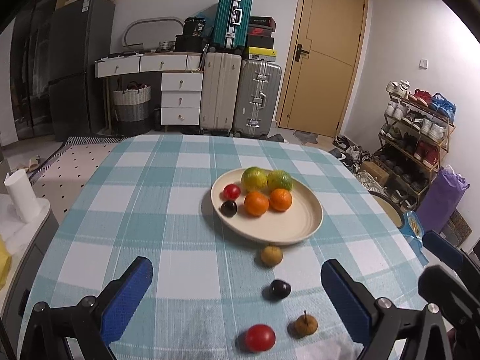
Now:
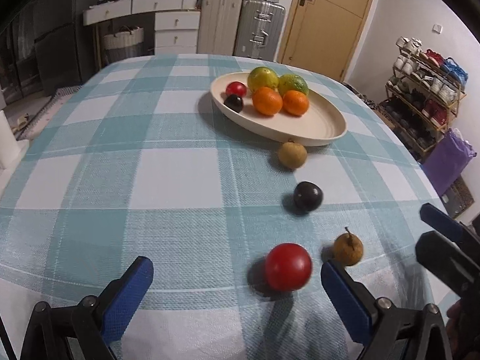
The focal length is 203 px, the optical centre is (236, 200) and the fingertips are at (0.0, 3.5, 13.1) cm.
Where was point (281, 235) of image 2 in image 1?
[259, 316]
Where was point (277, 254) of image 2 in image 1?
[253, 330]
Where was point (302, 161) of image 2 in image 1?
[279, 260]
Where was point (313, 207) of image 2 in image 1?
[283, 296]
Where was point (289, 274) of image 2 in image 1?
[260, 343]
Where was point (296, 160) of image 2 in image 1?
[274, 260]
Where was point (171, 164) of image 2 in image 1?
[183, 264]
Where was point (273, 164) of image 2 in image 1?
[257, 262]
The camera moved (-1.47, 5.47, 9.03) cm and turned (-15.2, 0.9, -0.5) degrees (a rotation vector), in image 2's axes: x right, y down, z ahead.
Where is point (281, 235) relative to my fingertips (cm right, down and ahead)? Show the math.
Same point in image 1: (259, 316)
Lens distortion: large, but it mostly cancels out here
Corrected for the turn = (259, 316) rotated by (15.2, -0.9, 0.5) degrees = (253, 253)
Parallax in x = 253 - 281 = -28 px
Pixels from centre = 253 - 236 = 17 px
Depth = (focal length * move right - pixels from centre * move ahead) / parallax = (203 * (-1.47) - 17 * 9.03) / (-28) = (-298.41 - 153.51) / (-28) = -451.92 / (-28) = 16.1 cm
Right of the camera: about 3.7 cm
Down from the camera: about 2.9 cm
From the fingertips = (right, down, depth) - fingertips = (3.7, 2.9, 16.1) - (0.0, 3.5, 13.1) = (3.7, -0.6, 3.0) cm
Would closing now pinch that exact spot? no
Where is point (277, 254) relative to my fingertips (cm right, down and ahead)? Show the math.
Same point in image 1: (253, 330)
Lens distortion: large, but it mostly cancels out here
Corrected for the turn = (253, 330) rotated by (15.2, -0.9, 0.5) degrees = (247, 264)
Parallax in x = 247 - 277 = -30 px
Pixels from centre = 247 - 236 = 11 px
Depth = (focal length * move right - pixels from centre * move ahead) / parallax = (203 * (-1.47) - 11 * 9.03) / (-30) = (-298.41 - 99.33) / (-30) = -397.74 / (-30) = 13.3 cm
Right of the camera: about 2.8 cm
Down from the camera: about 3.7 cm
From the fingertips = (right, down, depth) - fingertips = (2.8, 3.7, 13.3) - (0.0, 3.5, 13.1) = (2.8, 0.2, 0.2) cm
Would closing now pinch that exact spot? maybe
